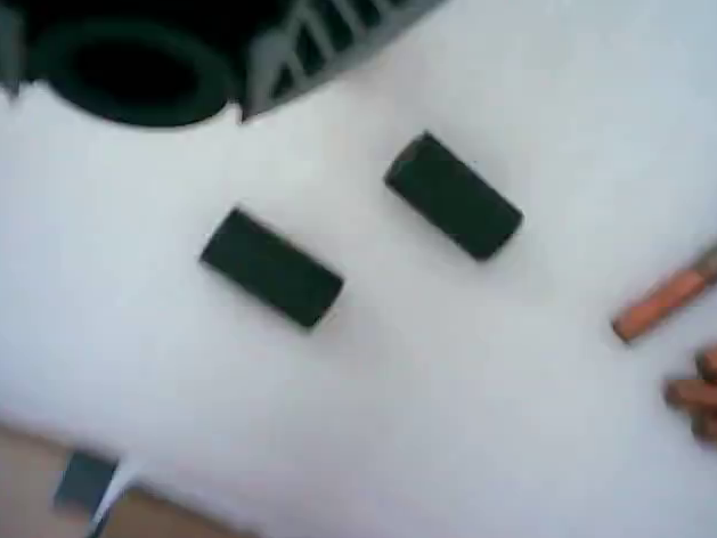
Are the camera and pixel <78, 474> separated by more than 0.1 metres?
Yes.
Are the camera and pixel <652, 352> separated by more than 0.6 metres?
No.
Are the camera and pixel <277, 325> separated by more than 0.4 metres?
No.
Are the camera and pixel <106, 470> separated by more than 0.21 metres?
Yes.
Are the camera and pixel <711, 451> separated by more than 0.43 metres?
No.
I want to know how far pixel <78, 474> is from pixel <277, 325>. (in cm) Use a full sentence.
The Euclidean distance from pixel <78, 474> to pixel <277, 325> measures 13.6 centimetres.
